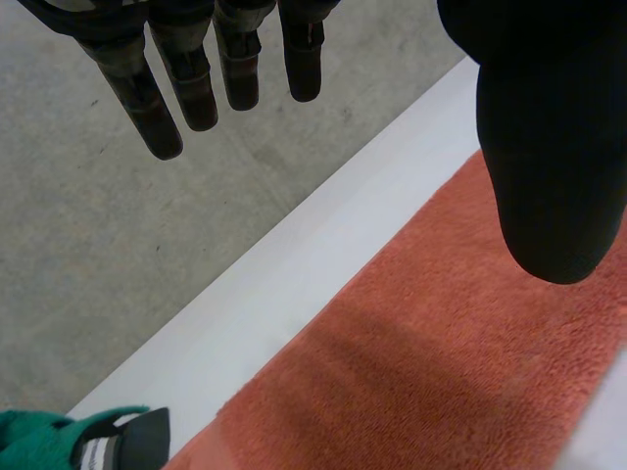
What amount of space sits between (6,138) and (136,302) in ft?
0.926

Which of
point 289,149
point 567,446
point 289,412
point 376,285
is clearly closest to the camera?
point 567,446

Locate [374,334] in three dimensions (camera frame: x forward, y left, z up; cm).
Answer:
(27.2, -4.3, -6.8)

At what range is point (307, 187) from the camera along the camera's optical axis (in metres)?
0.712

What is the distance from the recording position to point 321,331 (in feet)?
1.029

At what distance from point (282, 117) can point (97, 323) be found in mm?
448

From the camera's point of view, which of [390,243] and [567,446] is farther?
[390,243]

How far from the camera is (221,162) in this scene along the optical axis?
64.0 centimetres

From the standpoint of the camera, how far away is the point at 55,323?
1.797 ft

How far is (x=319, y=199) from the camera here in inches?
25.35

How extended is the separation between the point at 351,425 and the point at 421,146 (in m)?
0.416

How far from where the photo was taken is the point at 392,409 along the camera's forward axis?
0.696 ft

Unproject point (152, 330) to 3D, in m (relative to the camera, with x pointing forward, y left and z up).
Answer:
(0.607, 0.257, -0.146)

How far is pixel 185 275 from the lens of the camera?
0.626 m

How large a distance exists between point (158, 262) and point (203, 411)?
334 millimetres

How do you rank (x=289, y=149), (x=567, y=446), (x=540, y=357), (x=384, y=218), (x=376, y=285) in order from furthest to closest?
(x=289, y=149) → (x=384, y=218) → (x=376, y=285) → (x=540, y=357) → (x=567, y=446)

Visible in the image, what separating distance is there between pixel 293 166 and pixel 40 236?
0.402 m

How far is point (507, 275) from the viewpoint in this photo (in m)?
0.239

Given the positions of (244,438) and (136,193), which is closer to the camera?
(244,438)

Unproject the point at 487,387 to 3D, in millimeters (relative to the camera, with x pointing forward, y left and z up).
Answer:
(188, -85, -73)

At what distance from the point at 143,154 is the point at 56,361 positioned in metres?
0.329

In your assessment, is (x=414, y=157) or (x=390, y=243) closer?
(x=390, y=243)

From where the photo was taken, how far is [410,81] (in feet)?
2.634
